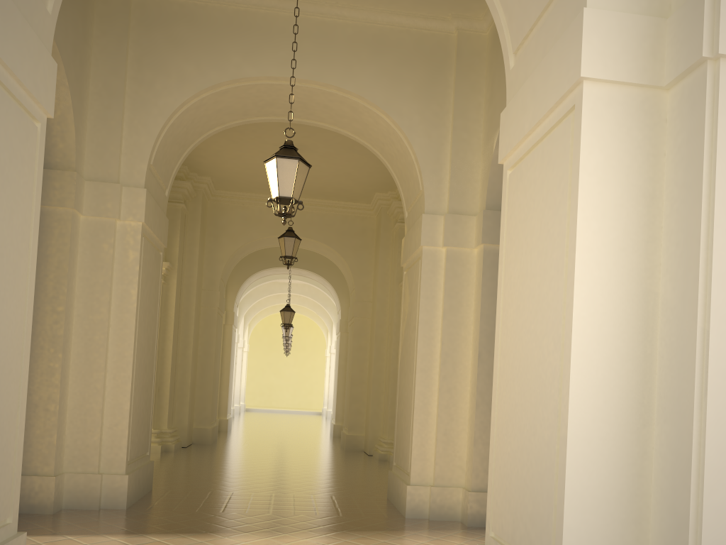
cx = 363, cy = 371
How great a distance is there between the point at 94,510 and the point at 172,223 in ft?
28.5

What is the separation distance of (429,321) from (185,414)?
28.9 ft

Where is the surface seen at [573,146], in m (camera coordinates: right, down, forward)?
(1.30, -1.39, 3.84)

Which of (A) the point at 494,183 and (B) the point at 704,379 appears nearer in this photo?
(B) the point at 704,379

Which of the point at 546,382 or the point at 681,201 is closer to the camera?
the point at 681,201

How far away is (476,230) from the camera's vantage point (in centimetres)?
810

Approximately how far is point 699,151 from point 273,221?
549 inches

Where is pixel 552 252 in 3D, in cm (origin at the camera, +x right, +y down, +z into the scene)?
(124, -78, 406)

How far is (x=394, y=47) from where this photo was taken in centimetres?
824

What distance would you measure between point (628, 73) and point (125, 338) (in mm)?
6217

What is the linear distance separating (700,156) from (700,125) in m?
0.18

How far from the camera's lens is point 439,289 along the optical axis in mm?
8240

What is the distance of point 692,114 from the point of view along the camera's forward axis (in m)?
3.57

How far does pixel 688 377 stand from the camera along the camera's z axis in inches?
136

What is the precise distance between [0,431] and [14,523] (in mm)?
773

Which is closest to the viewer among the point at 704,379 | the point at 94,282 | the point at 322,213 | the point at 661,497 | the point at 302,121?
the point at 704,379

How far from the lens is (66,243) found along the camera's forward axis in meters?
7.30

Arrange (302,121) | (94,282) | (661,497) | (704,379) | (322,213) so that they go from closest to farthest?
(704,379) → (661,497) → (94,282) → (302,121) → (322,213)

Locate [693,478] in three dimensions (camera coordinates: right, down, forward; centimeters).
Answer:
(181, 58, 340)

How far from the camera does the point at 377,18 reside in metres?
8.18

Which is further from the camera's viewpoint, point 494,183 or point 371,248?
point 371,248

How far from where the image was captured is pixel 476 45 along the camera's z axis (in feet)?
27.1

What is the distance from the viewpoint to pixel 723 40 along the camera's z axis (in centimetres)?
340
